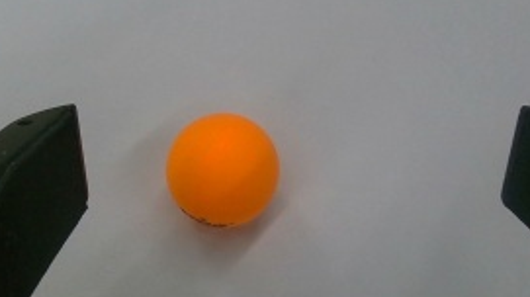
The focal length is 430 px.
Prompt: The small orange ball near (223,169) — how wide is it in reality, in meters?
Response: It measures about 0.038 m.

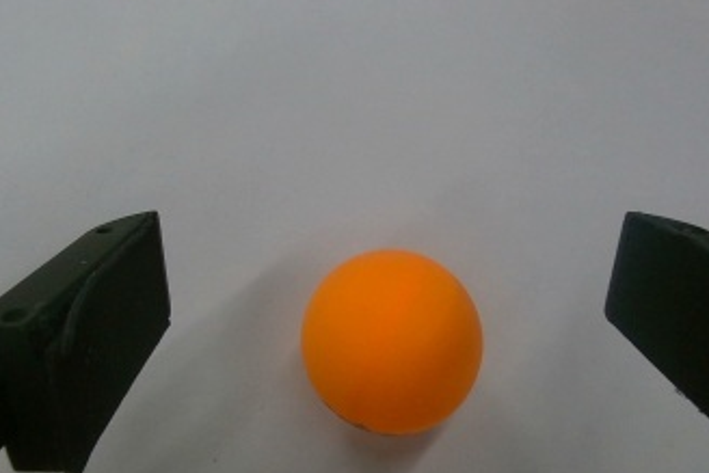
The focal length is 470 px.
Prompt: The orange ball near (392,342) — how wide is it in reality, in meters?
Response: It measures about 0.038 m.

